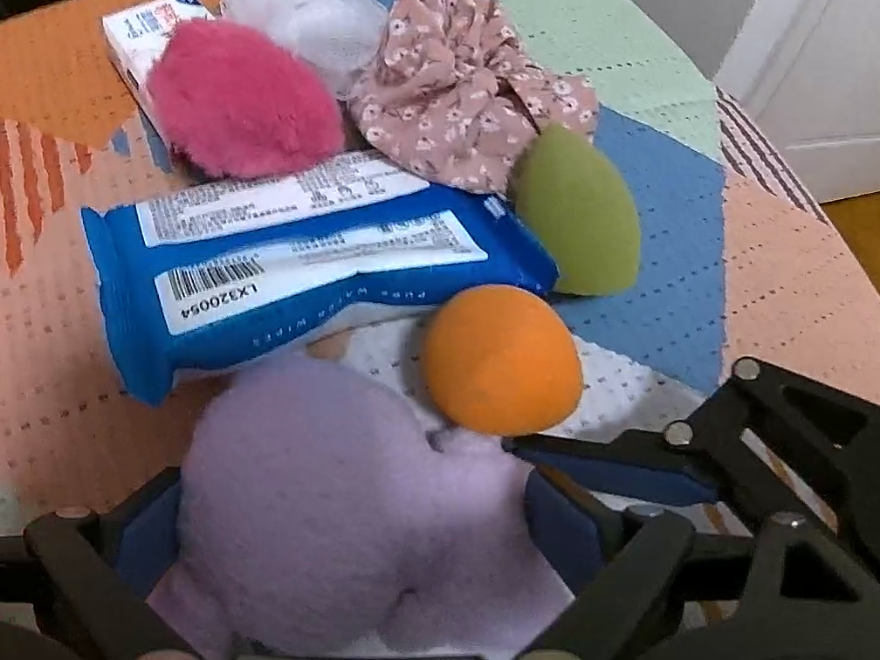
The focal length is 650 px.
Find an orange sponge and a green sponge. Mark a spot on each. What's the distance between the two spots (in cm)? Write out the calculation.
Orange sponge: at (499, 360), depth ≈ 16.6 cm
Green sponge: at (572, 195), depth ≈ 18.9 cm
Difference across the image ≈ 5.7 cm
Depth difference = 18.9 - 16.6 = 2.3 cm
Distance = √(difference across the image² + depth difference²) = √(5.7² + 2.3²) = 6.1 cm
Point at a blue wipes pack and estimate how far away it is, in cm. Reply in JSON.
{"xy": [217, 274], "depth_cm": 16.9}
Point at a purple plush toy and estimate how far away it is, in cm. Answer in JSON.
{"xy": [325, 526], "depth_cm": 13.4}
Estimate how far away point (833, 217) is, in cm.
114.1
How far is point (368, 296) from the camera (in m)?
0.178
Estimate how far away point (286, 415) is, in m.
0.147
